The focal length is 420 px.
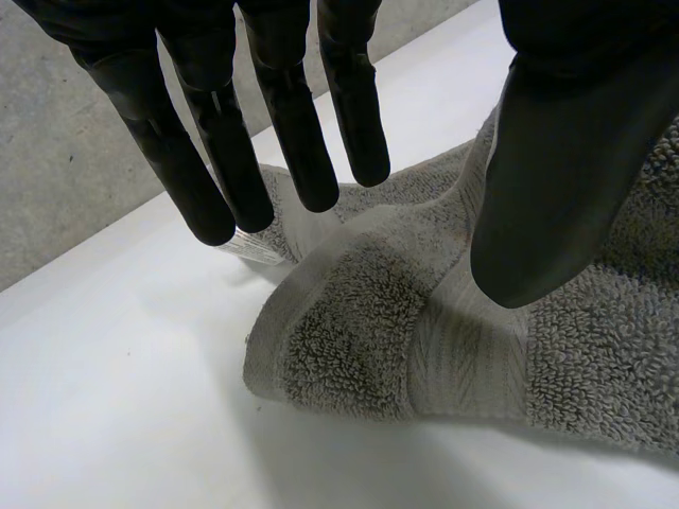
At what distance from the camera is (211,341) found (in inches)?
10.93

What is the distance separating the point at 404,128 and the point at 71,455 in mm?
415

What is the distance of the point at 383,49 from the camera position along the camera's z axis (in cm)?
75.2

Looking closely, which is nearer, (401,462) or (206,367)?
(401,462)

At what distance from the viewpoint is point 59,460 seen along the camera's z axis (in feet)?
0.812

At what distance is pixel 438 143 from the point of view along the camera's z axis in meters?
0.411

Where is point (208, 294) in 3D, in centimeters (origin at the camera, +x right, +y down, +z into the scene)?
(-10.3, 2.8, 32.6)

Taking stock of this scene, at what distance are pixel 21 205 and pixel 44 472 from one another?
0.430 metres

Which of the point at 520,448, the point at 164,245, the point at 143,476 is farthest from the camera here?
the point at 164,245

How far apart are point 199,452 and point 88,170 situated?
502 millimetres

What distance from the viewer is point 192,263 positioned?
15.00 inches

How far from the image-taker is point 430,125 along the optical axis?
453 mm

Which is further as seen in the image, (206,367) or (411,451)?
(206,367)

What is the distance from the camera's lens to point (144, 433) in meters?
0.237

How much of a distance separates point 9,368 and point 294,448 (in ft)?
1.061

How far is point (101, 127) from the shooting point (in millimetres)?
563

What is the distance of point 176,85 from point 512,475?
624mm

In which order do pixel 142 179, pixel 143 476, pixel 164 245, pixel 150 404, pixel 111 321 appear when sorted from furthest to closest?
pixel 142 179 → pixel 164 245 → pixel 111 321 → pixel 150 404 → pixel 143 476

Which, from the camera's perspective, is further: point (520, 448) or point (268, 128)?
point (268, 128)

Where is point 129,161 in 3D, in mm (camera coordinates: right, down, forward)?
(-302, -138, 593)

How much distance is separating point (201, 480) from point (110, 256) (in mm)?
372

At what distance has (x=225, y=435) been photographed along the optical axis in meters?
0.214

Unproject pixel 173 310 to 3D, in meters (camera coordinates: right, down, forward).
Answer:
(-0.132, 0.041, 0.329)
